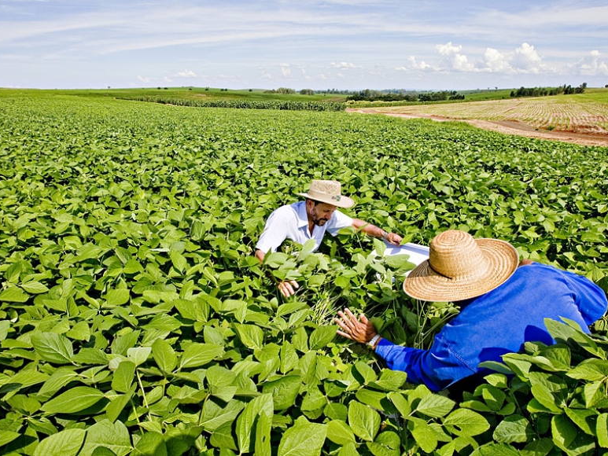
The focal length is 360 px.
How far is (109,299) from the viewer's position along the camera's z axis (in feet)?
6.04

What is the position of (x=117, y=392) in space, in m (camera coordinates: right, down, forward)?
(-0.68, 0.60, 1.32)

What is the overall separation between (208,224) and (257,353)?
1693 mm

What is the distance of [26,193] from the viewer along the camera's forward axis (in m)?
4.35

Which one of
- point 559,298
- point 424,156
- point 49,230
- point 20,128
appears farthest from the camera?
point 20,128

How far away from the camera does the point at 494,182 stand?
17.8ft

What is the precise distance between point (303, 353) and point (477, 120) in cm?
4455

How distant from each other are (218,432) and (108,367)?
551mm

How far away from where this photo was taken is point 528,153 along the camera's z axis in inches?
358

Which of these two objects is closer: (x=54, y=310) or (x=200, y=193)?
(x=54, y=310)

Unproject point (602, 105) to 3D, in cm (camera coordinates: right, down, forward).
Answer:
(4176, -1715, 5171)

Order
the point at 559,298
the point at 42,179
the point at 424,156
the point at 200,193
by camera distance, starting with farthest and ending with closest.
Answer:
1. the point at 424,156
2. the point at 42,179
3. the point at 200,193
4. the point at 559,298

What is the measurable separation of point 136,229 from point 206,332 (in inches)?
66.7

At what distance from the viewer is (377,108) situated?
66.0 m

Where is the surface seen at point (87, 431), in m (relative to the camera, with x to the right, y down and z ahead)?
(-0.61, 0.57, 1.02)

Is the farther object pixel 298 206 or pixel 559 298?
pixel 298 206

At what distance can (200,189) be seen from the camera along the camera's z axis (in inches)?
192

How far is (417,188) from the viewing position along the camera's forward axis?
5.02m

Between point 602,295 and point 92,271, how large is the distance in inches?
116

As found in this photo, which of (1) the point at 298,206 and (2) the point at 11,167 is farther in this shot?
(2) the point at 11,167

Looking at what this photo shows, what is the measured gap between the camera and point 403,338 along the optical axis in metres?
2.38

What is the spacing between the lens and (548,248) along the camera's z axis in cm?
337

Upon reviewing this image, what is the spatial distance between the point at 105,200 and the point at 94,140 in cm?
734
